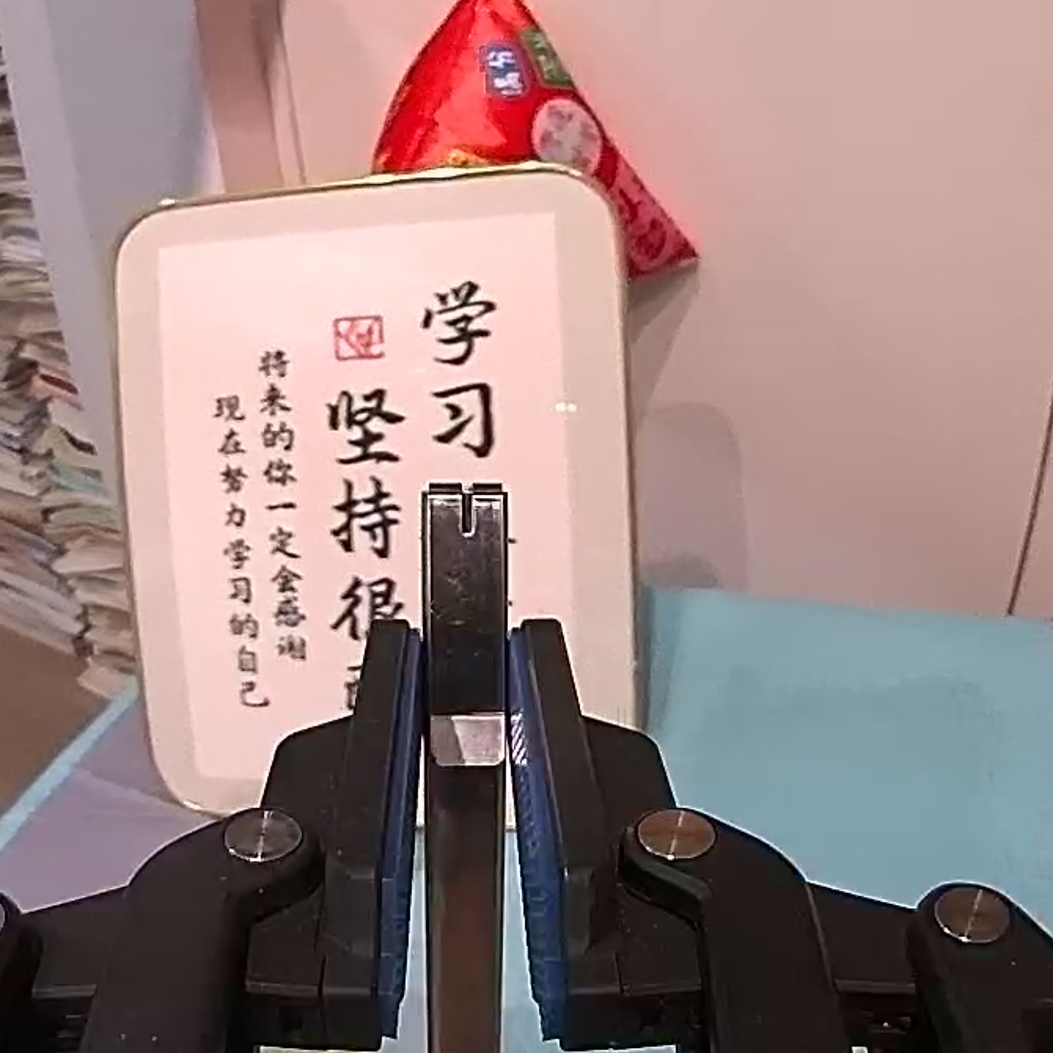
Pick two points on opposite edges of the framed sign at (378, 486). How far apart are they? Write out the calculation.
Real size ~ 18.9 cm
Endpoints: (124, 511), (630, 462)
Size in pixels = sqrt((630 - 124)**2 + (511 - 462)**2) = 508 px
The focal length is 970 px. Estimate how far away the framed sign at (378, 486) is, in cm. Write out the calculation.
Depth = focal length * real size / size in pixels = 970 * 18.9 / 508 = 36.1 cm
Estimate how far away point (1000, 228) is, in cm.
47.7
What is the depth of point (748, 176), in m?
0.534
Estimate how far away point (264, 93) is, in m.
0.650
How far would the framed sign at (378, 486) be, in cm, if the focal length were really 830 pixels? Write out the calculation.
Depth = focal length * real size / size in pixels = 830 * 18.9 / 508 = 30.9 cm
